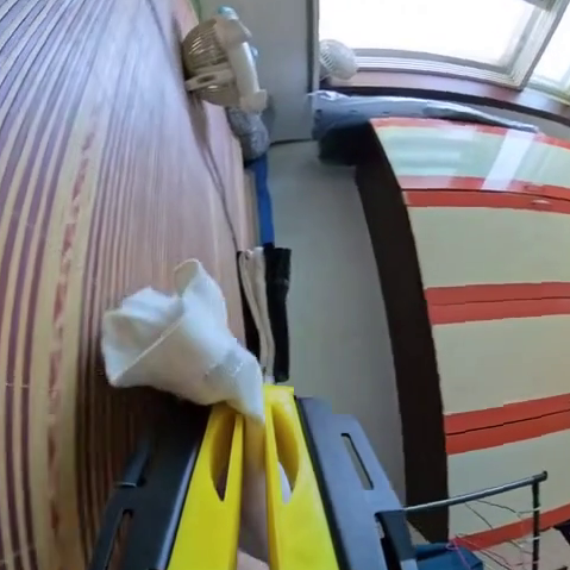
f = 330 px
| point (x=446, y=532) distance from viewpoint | 39.5 inches |
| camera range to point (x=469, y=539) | 38.0 inches |
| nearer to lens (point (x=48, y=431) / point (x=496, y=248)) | point (x=48, y=431) |
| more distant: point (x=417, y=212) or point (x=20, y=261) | point (x=417, y=212) |
